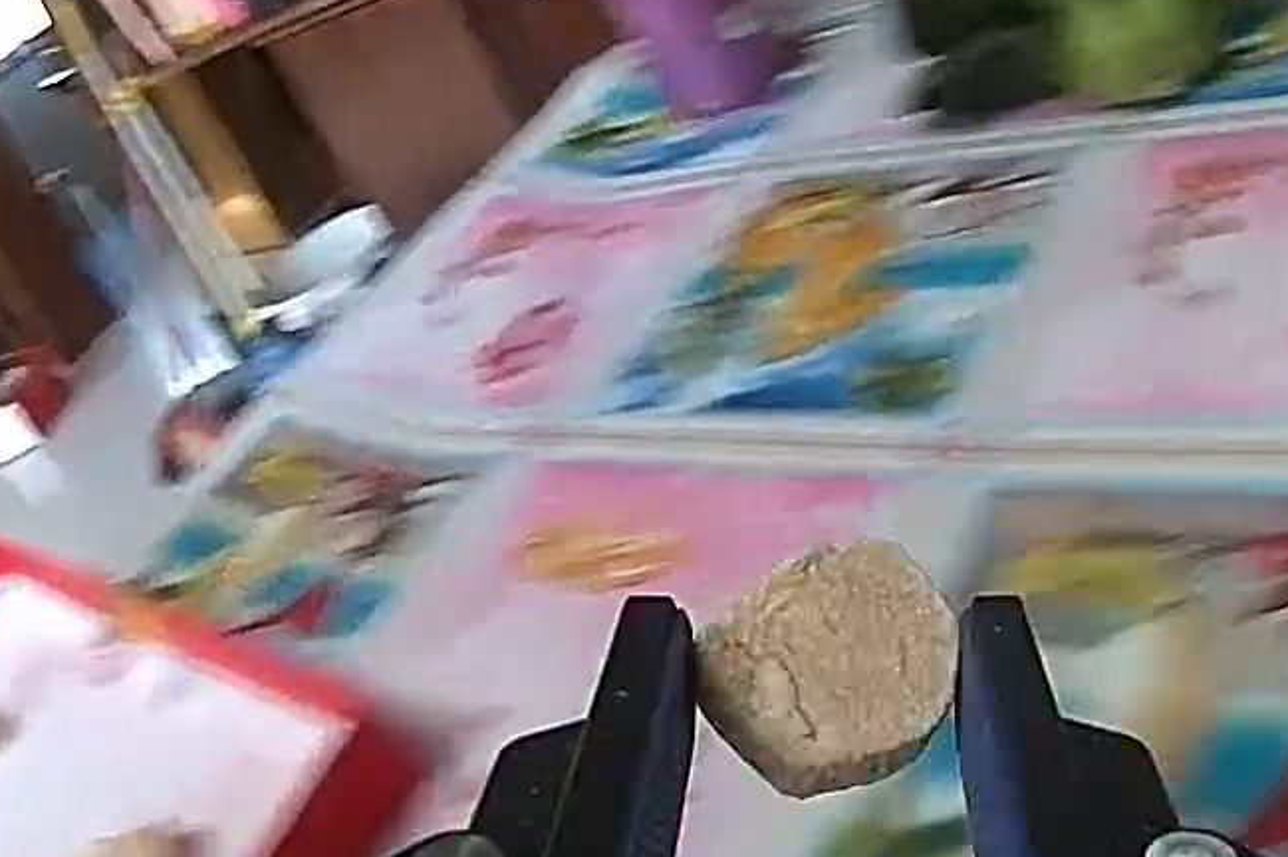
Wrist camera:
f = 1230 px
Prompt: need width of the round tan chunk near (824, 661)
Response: about 2.7 cm

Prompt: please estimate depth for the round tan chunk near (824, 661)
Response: about 11.9 cm

